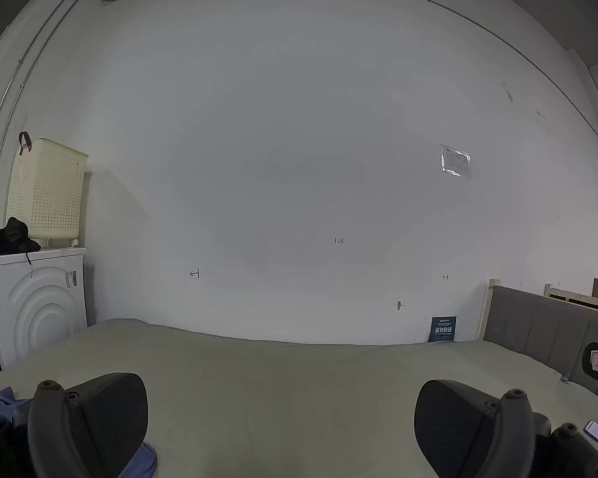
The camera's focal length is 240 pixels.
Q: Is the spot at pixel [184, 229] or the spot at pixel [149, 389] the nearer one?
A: the spot at pixel [149, 389]
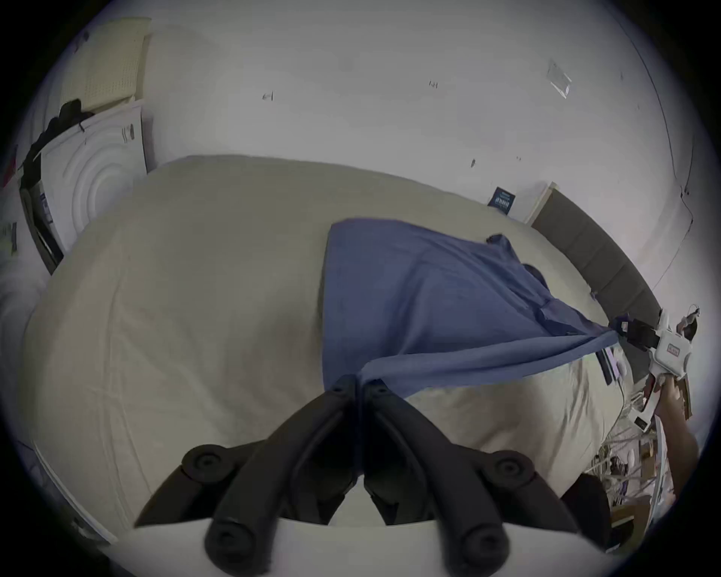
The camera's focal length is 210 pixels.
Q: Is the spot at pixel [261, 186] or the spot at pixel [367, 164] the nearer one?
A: the spot at pixel [261, 186]
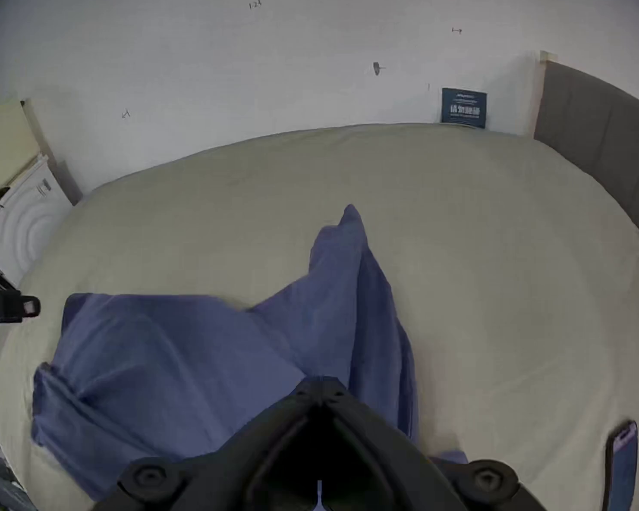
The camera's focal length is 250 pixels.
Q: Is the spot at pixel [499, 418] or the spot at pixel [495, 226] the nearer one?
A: the spot at pixel [499, 418]
